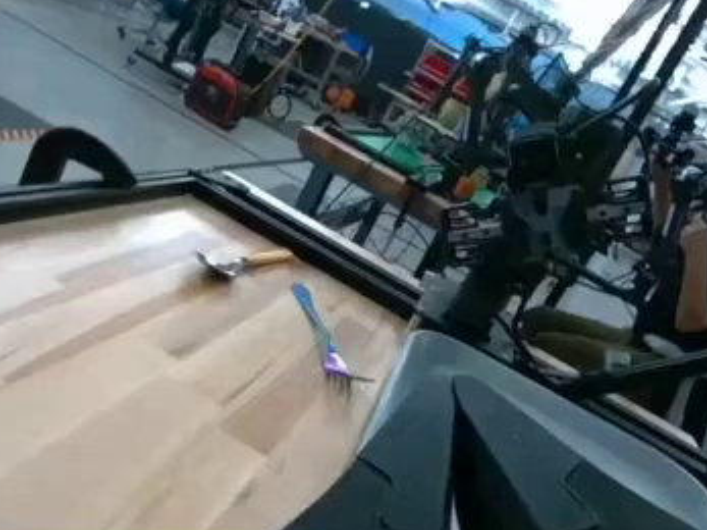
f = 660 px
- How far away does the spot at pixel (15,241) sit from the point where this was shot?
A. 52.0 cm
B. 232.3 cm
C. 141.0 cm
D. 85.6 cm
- A.
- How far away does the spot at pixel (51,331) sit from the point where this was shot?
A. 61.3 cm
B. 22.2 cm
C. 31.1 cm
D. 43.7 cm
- D.
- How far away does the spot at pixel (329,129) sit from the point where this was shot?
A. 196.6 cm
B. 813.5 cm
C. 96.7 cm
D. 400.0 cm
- A.
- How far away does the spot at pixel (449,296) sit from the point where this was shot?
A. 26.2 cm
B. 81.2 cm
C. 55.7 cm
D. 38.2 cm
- B.
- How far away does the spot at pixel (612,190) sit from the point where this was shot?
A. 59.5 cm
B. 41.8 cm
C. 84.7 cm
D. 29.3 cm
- A.
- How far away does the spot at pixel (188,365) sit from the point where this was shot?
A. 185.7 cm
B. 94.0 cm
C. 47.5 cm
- C.
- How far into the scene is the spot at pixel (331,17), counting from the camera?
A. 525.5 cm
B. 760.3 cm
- A.
